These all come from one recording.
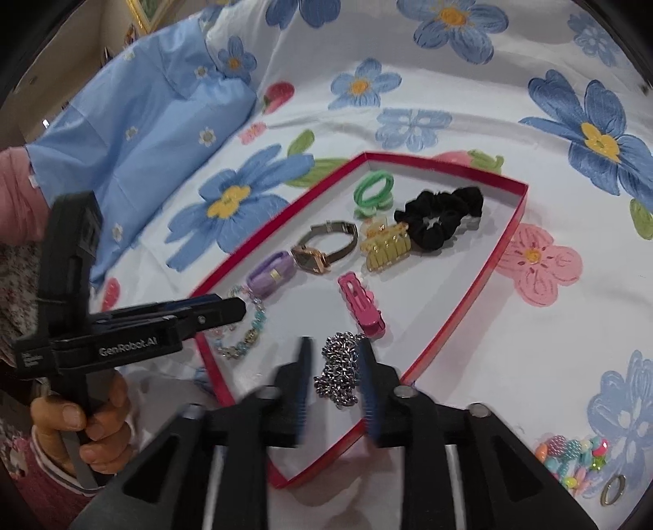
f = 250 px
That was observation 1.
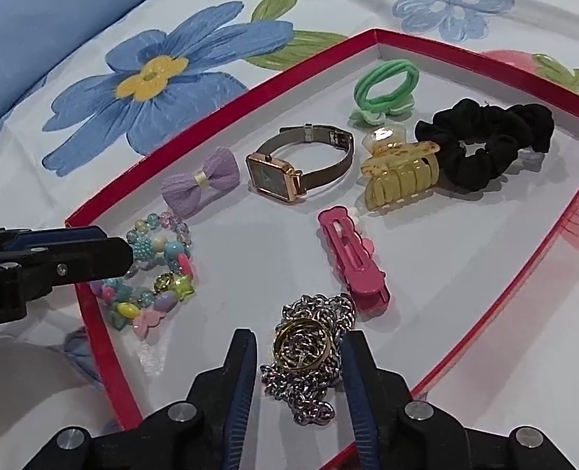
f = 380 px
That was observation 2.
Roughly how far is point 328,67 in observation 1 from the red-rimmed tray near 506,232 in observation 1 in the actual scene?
Around 0.483 m.
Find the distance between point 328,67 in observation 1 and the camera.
Close to 0.379 m.
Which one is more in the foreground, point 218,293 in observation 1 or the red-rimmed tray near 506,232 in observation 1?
Looks like the red-rimmed tray near 506,232 in observation 1.
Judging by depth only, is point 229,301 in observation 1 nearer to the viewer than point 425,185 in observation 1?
yep
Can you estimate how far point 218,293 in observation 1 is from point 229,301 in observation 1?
Around 0.096 m.
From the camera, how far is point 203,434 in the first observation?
Somewhere near 0.060 m.
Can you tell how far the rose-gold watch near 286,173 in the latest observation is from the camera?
Approximately 0.194 m.
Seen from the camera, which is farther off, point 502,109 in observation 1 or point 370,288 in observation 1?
Point 502,109 in observation 1, I'd say.
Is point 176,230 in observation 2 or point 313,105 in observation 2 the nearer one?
Point 176,230 in observation 2 is in front.
